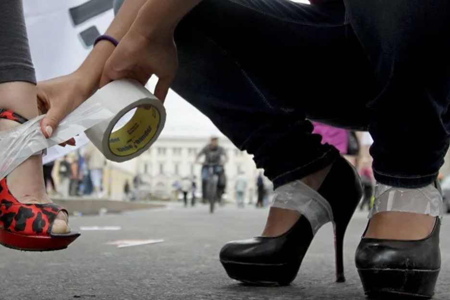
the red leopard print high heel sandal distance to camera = 1.26 m
